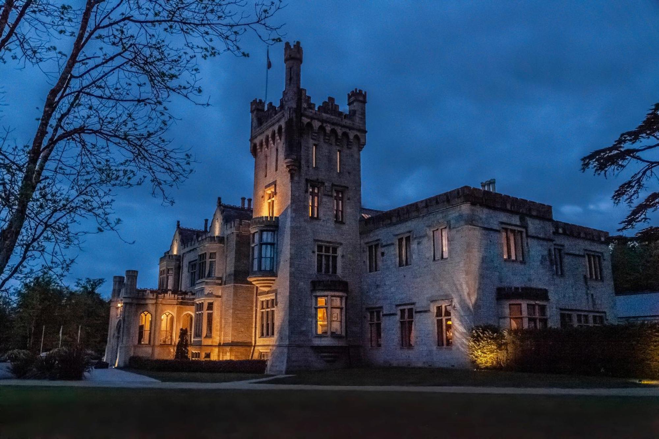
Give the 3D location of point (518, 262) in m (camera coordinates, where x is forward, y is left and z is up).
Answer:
(29.81, -10.81, -2.47)

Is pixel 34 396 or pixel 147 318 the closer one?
pixel 34 396

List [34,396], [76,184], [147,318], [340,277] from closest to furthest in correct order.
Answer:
[76,184]
[34,396]
[340,277]
[147,318]

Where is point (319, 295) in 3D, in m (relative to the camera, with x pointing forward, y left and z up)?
(32.94, 0.66, -4.80)

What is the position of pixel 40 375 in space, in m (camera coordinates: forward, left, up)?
(24.91, 13.86, -7.46)

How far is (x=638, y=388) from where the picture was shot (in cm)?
1734

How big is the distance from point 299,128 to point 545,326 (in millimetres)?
19139

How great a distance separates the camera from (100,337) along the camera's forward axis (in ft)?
243

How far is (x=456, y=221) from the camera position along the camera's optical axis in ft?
94.3

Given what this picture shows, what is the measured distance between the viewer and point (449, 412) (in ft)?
38.1

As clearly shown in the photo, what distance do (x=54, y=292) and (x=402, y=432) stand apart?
5826cm

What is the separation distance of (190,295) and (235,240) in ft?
39.5

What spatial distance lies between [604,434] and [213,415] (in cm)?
768

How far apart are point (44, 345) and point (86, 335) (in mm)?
5916

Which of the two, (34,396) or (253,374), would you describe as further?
(253,374)

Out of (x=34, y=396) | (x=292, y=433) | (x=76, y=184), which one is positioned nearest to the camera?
(x=292, y=433)

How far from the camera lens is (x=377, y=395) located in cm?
1582

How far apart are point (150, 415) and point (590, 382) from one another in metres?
15.6

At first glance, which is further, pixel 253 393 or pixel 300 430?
pixel 253 393

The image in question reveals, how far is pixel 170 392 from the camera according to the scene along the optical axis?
16.6 m

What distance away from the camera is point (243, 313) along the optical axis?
121 ft

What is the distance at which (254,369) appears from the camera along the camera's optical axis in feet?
102

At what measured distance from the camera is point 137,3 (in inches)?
417
